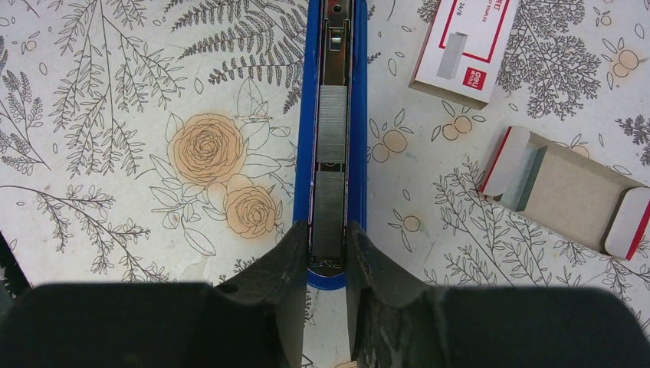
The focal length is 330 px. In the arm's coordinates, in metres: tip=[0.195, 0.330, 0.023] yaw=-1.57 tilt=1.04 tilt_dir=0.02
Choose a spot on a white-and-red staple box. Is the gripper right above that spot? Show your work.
White-and-red staple box: at (468, 46)
Going straight down, the gripper lands at: (326, 228)
Error right in the picture ≈ 0.072 m
Error up in the picture ≈ 0.091 m
Picture right, in the arm's axes = (cos(yaw), sin(yaw)) = (cos(-1.57), sin(-1.57)) = (0.001, -1.000)
Picture up, in the arm's axes = (-sin(yaw), cos(yaw)) = (1.000, 0.001)
Move = error right · picture right + error up · picture up = 0.072 · (0.001, -1.000) + 0.091 · (1.000, 0.001) = (0.091, -0.072) m
Target = tip + move = (0.195, 0.330) + (0.091, -0.072) = (0.286, 0.258) m
Distance to move = √(0.091² + (-0.072)²) = 0.116 m
Lined up (within 0.02 m)? 0.116 ≥ 0.02, so no
